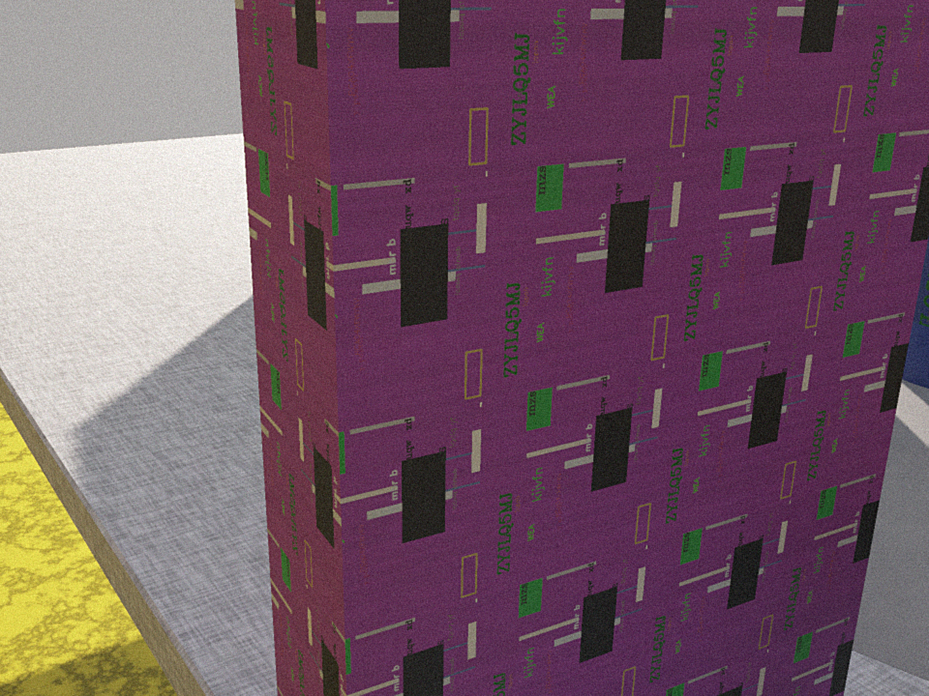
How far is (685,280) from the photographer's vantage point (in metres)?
0.271

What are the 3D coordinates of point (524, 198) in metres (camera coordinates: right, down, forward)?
(0.014, -0.035, 0.238)

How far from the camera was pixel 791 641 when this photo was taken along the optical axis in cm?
34.9

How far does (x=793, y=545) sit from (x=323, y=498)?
165mm

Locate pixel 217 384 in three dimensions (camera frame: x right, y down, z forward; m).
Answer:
(-0.155, 0.023, 0.641)

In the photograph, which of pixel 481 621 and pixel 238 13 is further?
pixel 481 621

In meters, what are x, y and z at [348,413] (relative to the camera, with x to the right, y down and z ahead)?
(-0.026, 0.015, 0.234)

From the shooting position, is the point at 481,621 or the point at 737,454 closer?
the point at 481,621

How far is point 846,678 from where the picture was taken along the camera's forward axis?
14.74 inches

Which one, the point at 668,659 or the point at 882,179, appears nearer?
the point at 882,179

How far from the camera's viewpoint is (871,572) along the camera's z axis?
455 millimetres

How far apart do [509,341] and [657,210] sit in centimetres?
5.1

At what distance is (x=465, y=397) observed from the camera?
0.248 m

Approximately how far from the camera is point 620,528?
11.42 inches

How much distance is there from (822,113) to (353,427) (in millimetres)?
152

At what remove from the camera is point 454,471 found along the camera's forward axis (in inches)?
10.00

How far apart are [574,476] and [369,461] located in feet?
0.205

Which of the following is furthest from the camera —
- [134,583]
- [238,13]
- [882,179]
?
[134,583]

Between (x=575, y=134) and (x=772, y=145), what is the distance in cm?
6.4

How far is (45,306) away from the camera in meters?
0.774

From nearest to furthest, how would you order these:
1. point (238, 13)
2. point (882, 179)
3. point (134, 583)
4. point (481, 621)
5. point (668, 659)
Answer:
point (238, 13) < point (481, 621) < point (882, 179) < point (668, 659) < point (134, 583)

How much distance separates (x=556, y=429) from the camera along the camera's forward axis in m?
0.266

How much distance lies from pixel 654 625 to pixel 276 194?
0.173 m
